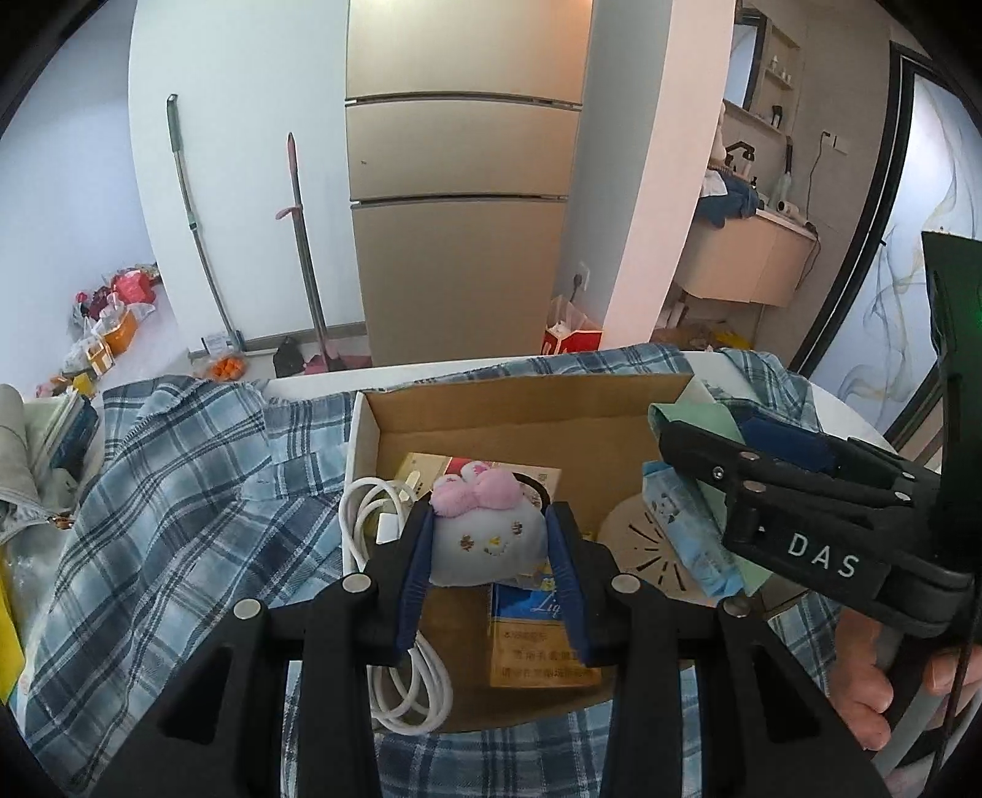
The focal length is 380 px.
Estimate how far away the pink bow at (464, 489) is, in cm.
12.2
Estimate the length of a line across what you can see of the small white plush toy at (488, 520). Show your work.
Actual size ≈ 3.8 cm
Opposite edges: (488, 466), (488, 582)
Size in the image = 582 − 466 = 116 px
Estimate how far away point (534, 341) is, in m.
1.133
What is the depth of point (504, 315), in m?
1.040
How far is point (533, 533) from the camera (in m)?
0.113
